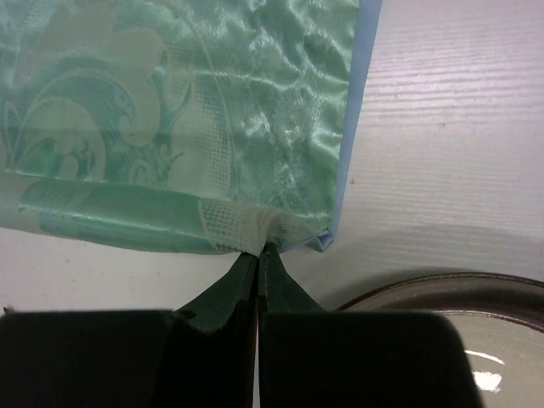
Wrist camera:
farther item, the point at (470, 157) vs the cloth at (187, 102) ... The cloth at (187, 102).
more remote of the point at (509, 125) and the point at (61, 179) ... The point at (61, 179).
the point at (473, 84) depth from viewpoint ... 17 centimetres.
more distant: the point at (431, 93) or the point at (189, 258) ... The point at (189, 258).
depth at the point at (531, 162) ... 17 centimetres.
